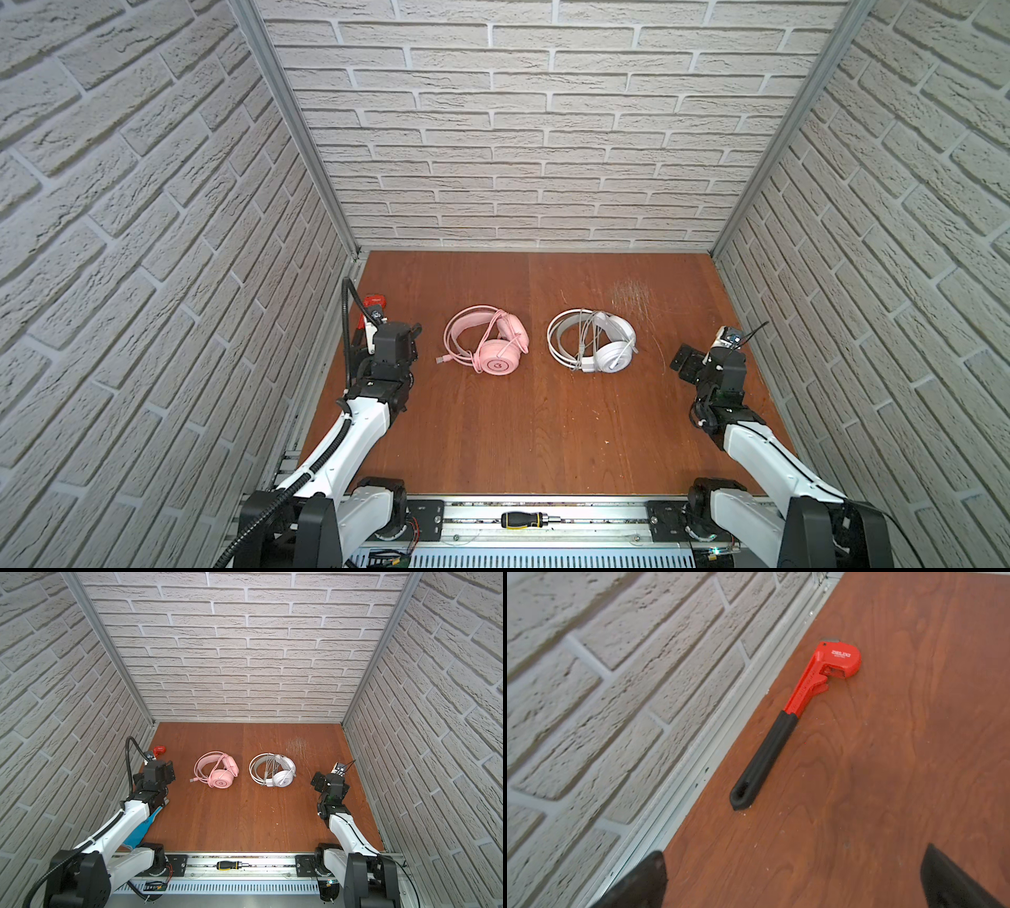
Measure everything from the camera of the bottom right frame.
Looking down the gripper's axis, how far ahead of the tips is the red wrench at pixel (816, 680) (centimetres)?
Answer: 22.7
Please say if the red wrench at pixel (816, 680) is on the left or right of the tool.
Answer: right
